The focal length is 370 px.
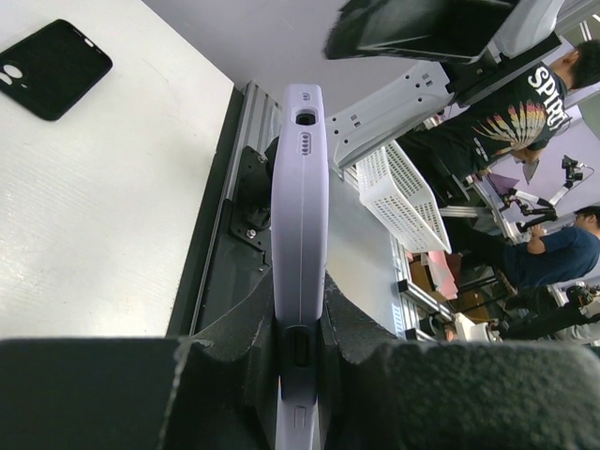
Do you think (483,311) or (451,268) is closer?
(451,268)

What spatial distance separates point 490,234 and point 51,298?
10.354 feet

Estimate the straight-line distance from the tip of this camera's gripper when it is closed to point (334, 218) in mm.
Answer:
640

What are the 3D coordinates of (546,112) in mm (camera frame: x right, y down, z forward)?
(1133, -552, 1692)

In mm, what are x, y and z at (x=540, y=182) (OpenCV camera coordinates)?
(2182, -444, 3339)

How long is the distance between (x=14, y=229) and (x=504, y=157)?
2.125 m

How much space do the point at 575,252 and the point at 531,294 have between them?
0.915 metres

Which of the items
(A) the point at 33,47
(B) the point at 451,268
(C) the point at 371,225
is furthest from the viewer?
(B) the point at 451,268

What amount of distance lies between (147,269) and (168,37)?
17.06 inches

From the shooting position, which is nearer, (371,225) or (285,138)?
(285,138)

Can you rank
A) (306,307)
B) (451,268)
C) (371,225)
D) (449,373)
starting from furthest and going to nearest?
(451,268) > (371,225) > (306,307) > (449,373)

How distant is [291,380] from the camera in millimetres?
103

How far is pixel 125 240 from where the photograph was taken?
1.327ft

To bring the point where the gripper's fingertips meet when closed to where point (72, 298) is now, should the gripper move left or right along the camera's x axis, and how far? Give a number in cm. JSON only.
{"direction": "left", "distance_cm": 21.1}

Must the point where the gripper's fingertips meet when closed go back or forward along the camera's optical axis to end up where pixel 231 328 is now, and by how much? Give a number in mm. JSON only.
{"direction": "back", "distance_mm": 65}

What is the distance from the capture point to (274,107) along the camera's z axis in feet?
2.618

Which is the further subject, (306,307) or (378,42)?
(378,42)

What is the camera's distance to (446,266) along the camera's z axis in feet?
9.161

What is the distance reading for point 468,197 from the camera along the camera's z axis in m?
1.803

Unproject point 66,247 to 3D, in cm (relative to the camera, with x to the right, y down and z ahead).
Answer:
(-22.8, 1.7, 35.3)

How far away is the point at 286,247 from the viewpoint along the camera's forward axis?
0.081 metres

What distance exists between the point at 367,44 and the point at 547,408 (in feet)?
0.399

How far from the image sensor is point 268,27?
2.249 feet

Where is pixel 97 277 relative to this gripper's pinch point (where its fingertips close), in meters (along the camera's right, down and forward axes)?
(-0.202, 0.030, 0.214)

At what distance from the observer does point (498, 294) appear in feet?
10.121

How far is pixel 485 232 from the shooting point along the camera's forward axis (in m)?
3.002

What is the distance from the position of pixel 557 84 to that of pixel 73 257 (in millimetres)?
2038
